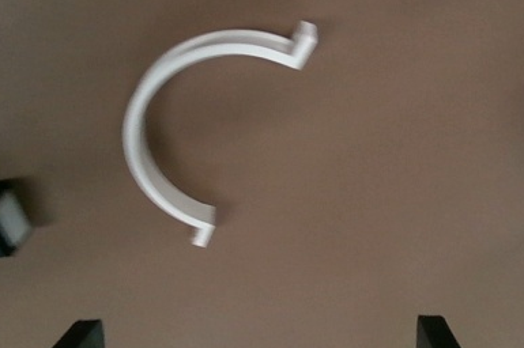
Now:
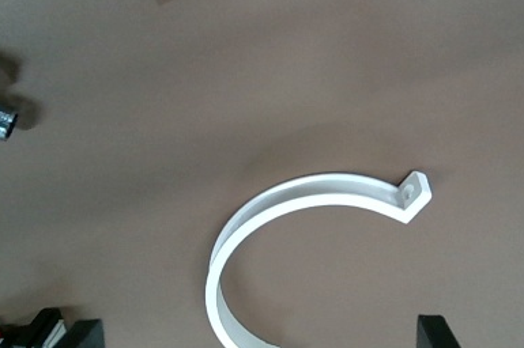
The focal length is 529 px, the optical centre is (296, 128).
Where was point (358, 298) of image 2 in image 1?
[274, 152]
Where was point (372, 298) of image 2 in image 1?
[287, 151]
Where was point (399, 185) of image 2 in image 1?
[290, 37]
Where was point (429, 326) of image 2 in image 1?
on the gripper
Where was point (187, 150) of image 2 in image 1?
[89, 16]
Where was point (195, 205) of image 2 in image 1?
[107, 71]
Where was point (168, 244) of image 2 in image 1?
[90, 110]
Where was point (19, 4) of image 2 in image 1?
out of view
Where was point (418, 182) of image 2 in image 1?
[304, 30]
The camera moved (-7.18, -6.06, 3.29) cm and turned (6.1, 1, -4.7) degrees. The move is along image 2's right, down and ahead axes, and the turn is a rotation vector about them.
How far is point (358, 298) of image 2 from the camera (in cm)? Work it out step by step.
In image 1: (274, 152)
Lens distortion: small
Corrected for the turn = (274, 152) rotated by (-6.1, -1, 4.7) degrees = (260, 207)
Parallax in x = 260 - 358 = -98 px
Pixels from centre = 260 - 296 = -36 px
Depth = (focal length * move right - pixels from centre * move ahead) / parallax = (529 * (-7.18) - (-36) * 3.29) / (-98) = (-3798.22 - (-118.44)) / (-98) = -3679.78 / (-98) = 37.5 cm
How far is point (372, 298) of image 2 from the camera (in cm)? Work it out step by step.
In image 1: (287, 151)
Lens distortion: small
Corrected for the turn = (287, 151) rotated by (-6.1, -1, 4.7) degrees = (273, 207)
Parallax in x = 273 - 372 = -99 px
Pixels from centre = 273 - 296 = -23 px
Depth = (focal length * move right - pixels from centre * move ahead) / parallax = (529 * (-7.18) - (-23) * 3.29) / (-99) = (-3798.22 - (-75.67)) / (-99) = -3722.55 / (-99) = 37.6 cm
